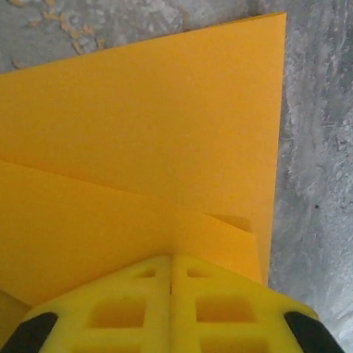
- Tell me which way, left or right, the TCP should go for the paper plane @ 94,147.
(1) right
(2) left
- 2
